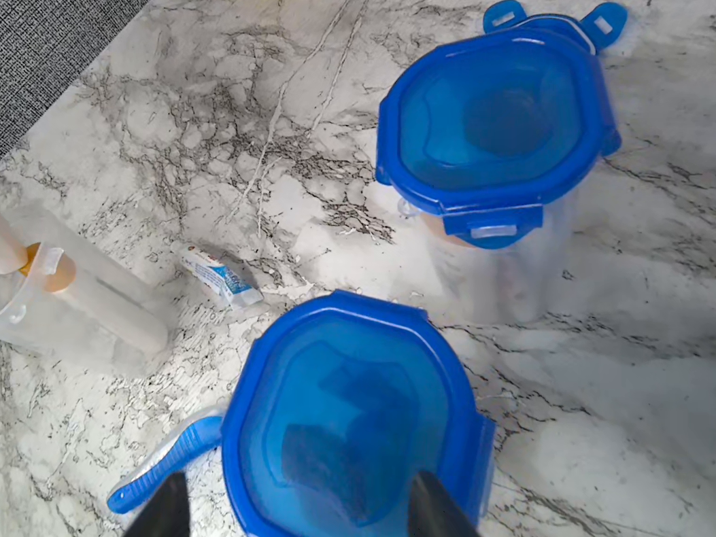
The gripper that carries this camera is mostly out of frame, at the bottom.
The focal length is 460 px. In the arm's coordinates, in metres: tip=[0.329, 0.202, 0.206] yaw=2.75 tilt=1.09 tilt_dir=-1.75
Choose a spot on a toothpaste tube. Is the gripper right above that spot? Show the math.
Toothpaste tube: pixel (210, 271)
Going straight down, the gripper lands at: (366, 520)
Gap right in the image ≈ -0.154 m
Gap up in the image ≈ 0.179 m
Image right, in the arm's axes = (cos(yaw), sin(yaw)) = (cos(2.75), sin(2.75)) = (-0.924, 0.382)
Image up, in the arm's axes = (-sin(yaw), cos(yaw)) = (-0.382, -0.924)
Move = gap right × image right + gap up × image up = -0.154 × (-0.924, 0.382) + 0.179 × (-0.382, -0.924) = (0.074, -0.224) m
New position = tip + move = (0.329, 0.202) + (0.074, -0.224) = (0.403, -0.022) m
Distance to move = √(0.074² + (-0.224)²) = 0.236 m
Lined up (within 0.02 m)? 0.236 ≥ 0.02, so no
